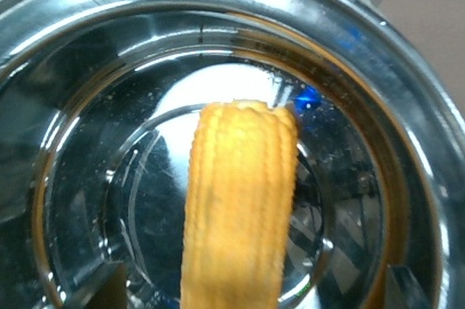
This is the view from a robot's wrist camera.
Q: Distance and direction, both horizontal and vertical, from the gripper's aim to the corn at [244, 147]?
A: left: 0.3 in, up: 1.7 in
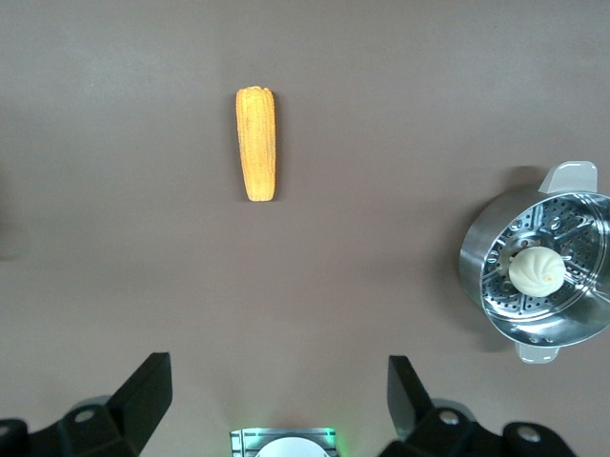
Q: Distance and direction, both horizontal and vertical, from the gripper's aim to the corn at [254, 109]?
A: left: 2.1 in, up: 7.1 in
